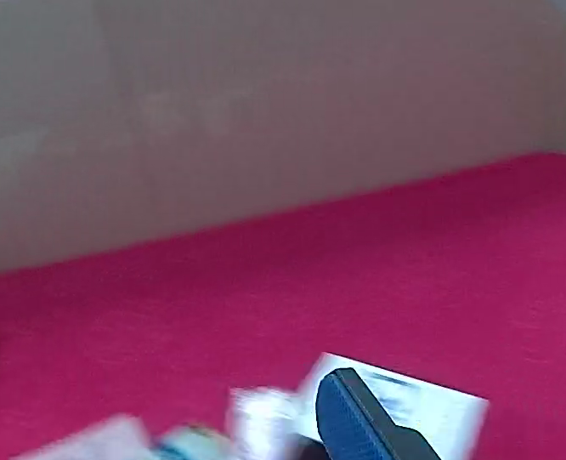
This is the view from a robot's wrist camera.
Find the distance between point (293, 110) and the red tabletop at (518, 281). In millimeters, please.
231 millimeters
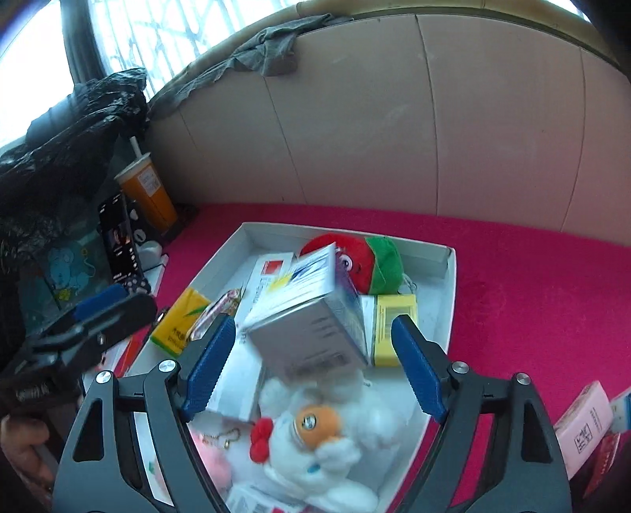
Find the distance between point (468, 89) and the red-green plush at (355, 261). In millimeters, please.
259 millimeters
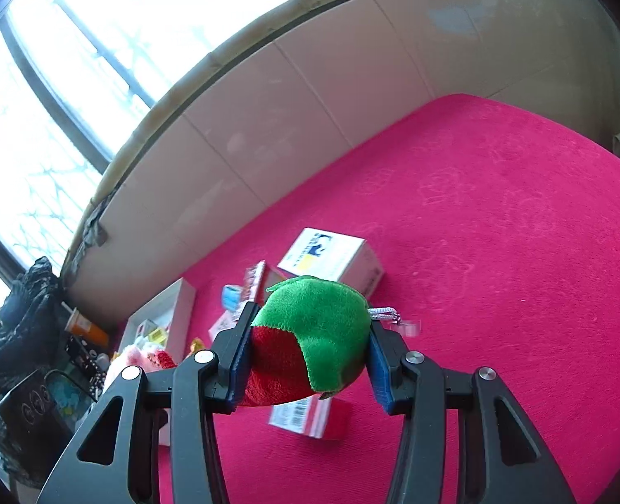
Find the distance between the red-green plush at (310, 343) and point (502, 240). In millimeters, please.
200 millimeters
